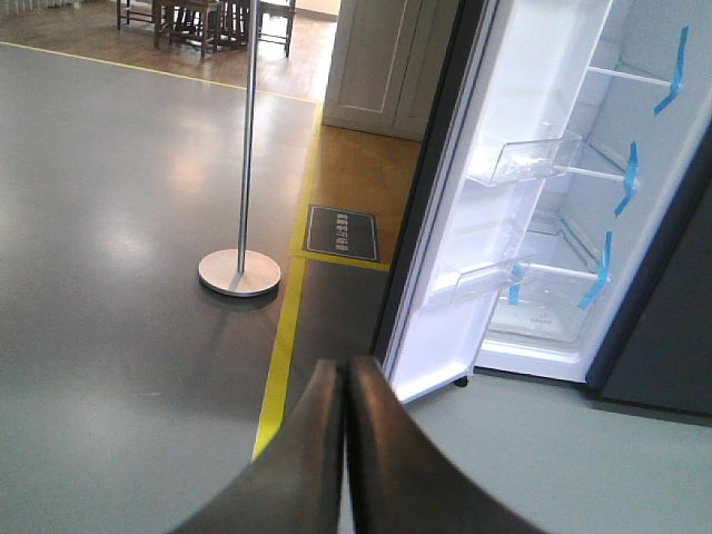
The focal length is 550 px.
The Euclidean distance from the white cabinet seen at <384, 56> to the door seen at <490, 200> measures 2.704 metres.
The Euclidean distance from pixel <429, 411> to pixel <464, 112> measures 0.845 metres.
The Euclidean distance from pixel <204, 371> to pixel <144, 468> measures 0.321 metres.
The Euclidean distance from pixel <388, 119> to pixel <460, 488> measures 3.875 metres.
